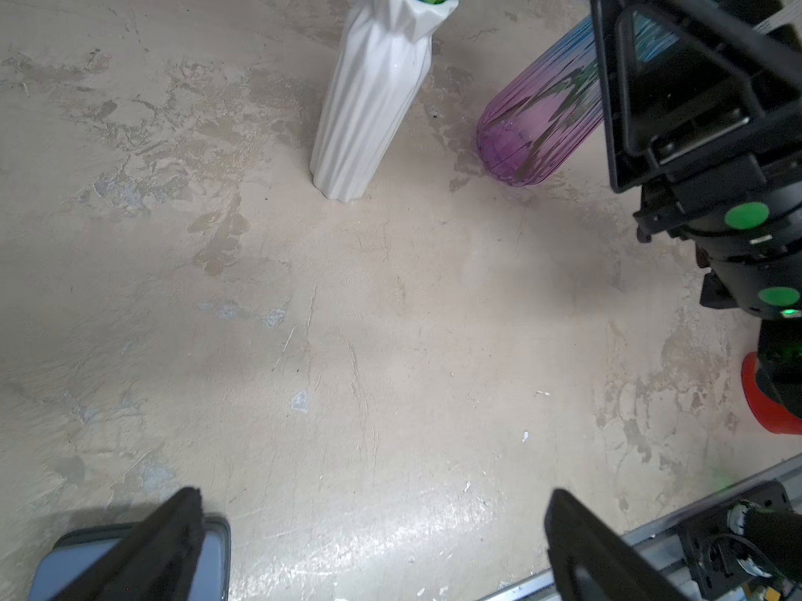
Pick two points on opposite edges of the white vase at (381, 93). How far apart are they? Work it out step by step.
True size: about 5.5 cm
Edges: (333, 73), (409, 106)
Size in the image = sqrt((409 - 333)^2 + (106 - 73)^2) = 83 px
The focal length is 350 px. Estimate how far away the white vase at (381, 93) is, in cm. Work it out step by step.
Depth = focal length * true size / size in the image = 350 * 5.5 / 83 = 23.2 cm
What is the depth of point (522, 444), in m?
0.349
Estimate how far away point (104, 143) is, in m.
0.290
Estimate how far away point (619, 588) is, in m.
0.075
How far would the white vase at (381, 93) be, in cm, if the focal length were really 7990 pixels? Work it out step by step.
Depth = focal length * true size / size in the image = 7990 * 5.5 / 83 = 529.5 cm
